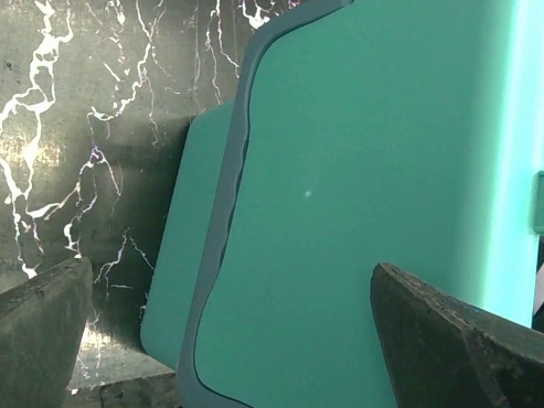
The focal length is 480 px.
How far is point (152, 96) to point (94, 61)? Measure in centimetres. Reply in plain English. -> That's roughly 5.2 cm.
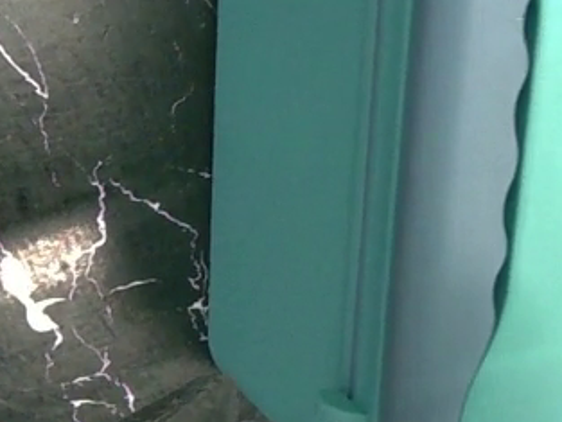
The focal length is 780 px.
How far is point (519, 421) to point (114, 300)? Measure in centimetres. Reply in plain English. -> That's roughly 17.3 cm.
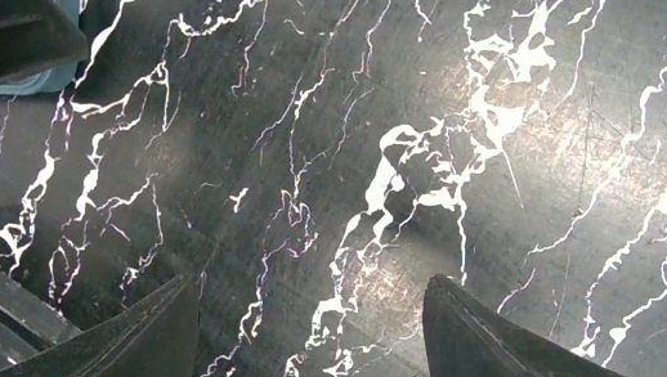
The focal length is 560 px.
How far is point (309, 288) to point (562, 133)? Measure in centimetres. Reply in plain English. -> That's roughly 15.7 cm.
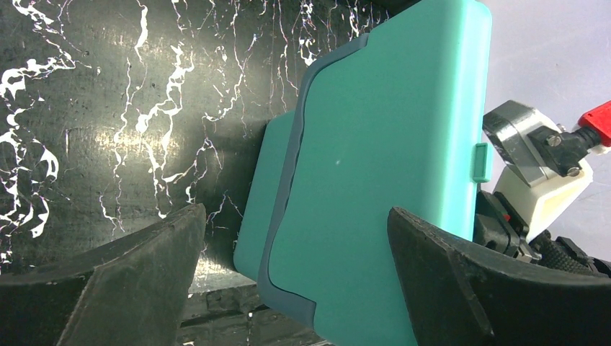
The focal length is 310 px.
How far is point (208, 220) to point (500, 117)? Measure in centimetres. Reply in plain English. -> That's roughly 30.6 cm.
